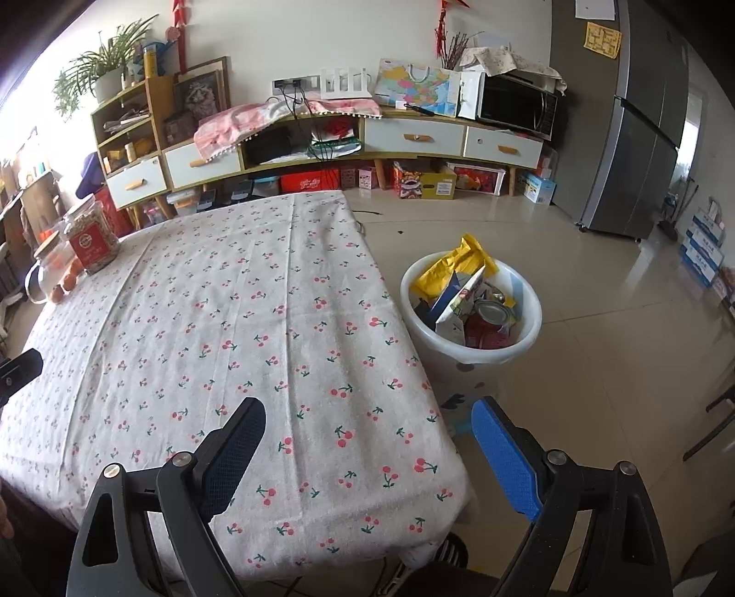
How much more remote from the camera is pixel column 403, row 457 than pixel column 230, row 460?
0.125 m
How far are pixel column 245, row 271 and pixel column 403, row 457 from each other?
0.299 m
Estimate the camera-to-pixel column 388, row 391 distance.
0.242 m
